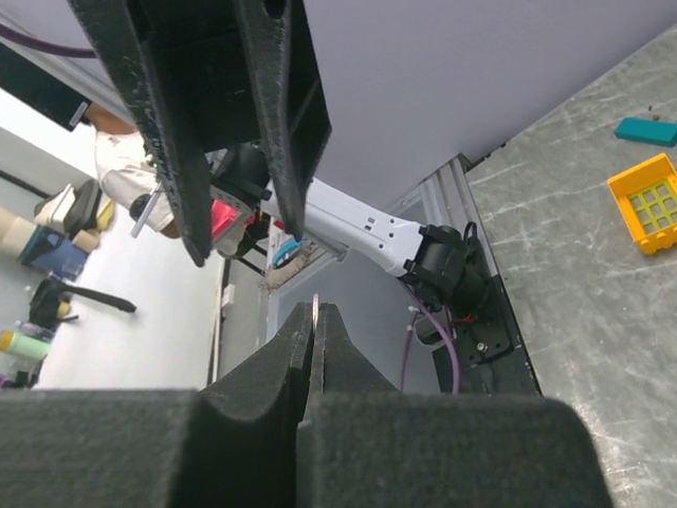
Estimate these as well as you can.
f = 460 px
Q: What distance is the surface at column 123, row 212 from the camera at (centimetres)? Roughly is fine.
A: 298 cm
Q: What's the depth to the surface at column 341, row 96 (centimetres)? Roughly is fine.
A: 75 cm
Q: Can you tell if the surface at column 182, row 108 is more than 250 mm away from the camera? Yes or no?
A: no
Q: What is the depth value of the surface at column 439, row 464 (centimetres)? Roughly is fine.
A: 3 cm
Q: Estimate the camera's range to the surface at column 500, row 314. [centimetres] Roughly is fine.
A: 60 cm
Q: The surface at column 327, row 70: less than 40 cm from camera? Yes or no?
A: no
